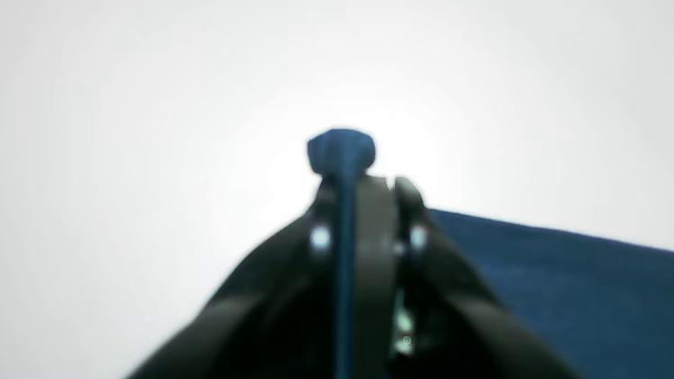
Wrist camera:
**Question:** What's the camera's distance to the spot at pixel column 646, row 181?
**Answer:** ~165 millimetres

**Question:** Could you tell me how far apart the spot at pixel column 517, row 133 and the spot at pixel column 646, row 181 really are?
**Answer:** ~47 millimetres

**Question:** How far away from the viewer does the spot at pixel column 439, row 36 sit?
**Answer:** ~178 millimetres

**Question:** Check whether the distance from the camera to the spot at pixel column 517, row 133 is below 100 millimetres. (Y/N)
**Answer:** N

**Question:** Camera-to-spot at pixel column 499, row 60 range?
**Answer:** ~176 millimetres

**Question:** What is the distance between the spot at pixel column 499, row 60 and the spot at pixel column 669, row 201, measured point to point?
**Answer:** ~75 millimetres

**Question:** Compare the depth of the spot at pixel column 164, row 307 and the spot at pixel column 587, row 1. Which is farther?
**Answer:** the spot at pixel column 587, row 1

**Question:** How far off is the spot at pixel column 669, row 201 from whoever took this picture?
**Answer:** ~163 millimetres

